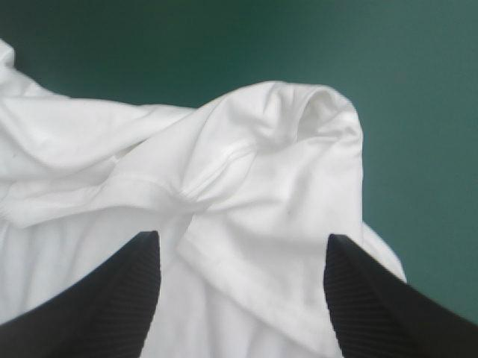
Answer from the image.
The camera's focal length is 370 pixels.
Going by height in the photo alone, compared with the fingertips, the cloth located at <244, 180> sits higher.
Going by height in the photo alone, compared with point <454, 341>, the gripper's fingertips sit higher.
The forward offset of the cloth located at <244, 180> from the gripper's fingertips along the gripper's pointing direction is 16 centimeters.
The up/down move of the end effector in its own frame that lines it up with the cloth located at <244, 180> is 4 centimeters down.
